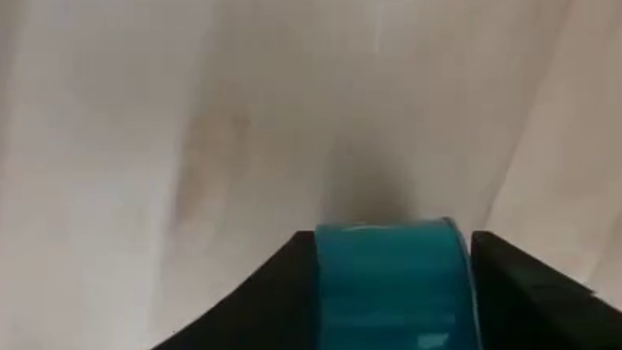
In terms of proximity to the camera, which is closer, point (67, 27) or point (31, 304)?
point (67, 27)

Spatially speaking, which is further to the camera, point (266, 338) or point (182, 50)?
point (182, 50)

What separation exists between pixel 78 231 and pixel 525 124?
12.7cm

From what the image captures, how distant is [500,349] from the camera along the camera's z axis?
86 mm

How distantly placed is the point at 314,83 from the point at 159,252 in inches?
2.49

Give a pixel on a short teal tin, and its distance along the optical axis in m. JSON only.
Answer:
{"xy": [384, 304], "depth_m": 0.091}

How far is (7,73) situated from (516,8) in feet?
0.419

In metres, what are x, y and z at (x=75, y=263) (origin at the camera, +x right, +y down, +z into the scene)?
(-0.063, 0.024, 0.145)

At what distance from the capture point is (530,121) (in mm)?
145

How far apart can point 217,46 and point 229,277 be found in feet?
0.216

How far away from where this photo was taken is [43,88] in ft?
0.418

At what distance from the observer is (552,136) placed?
5.78 inches

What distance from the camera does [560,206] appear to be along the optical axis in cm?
15.6

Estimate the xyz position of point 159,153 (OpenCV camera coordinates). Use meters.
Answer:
(-0.039, -0.006, 0.136)

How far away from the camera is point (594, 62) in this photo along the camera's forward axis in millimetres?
140

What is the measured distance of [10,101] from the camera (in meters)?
0.128

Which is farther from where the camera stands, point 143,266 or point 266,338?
point 143,266

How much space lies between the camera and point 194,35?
0.127 metres
